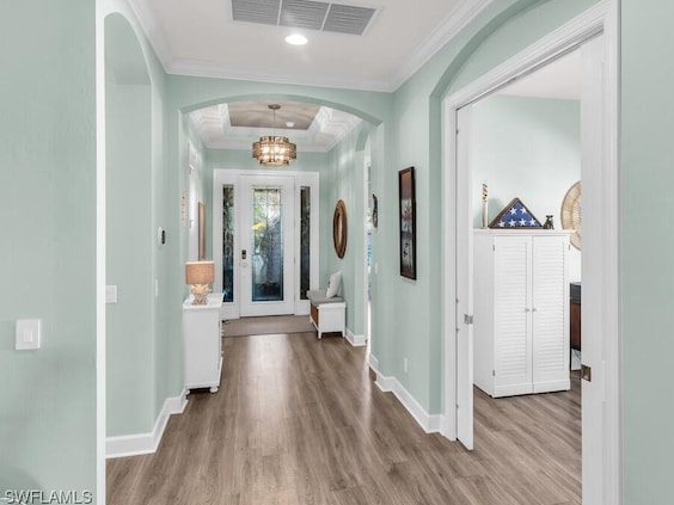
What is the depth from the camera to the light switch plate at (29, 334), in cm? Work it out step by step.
Opposite edges: (28, 318), (28, 350)
True size parallel to the image plane ≈ 12.4 cm
Size in pixels = 350 − 318 = 32 px
Focal length ≈ 470 px
Depth = focal length × true size ÷ size in pixels = 470 × 12.4 ÷ 32 = 182.1 cm
